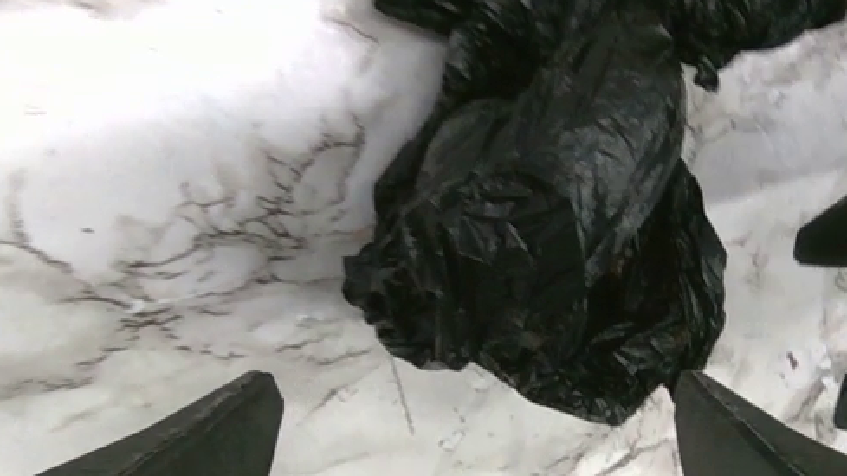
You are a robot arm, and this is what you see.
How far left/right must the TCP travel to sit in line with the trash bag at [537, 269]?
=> right: 1.3 centimeters
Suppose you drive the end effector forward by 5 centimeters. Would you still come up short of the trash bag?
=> no
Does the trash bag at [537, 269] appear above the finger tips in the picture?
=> yes
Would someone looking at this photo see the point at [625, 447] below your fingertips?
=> yes
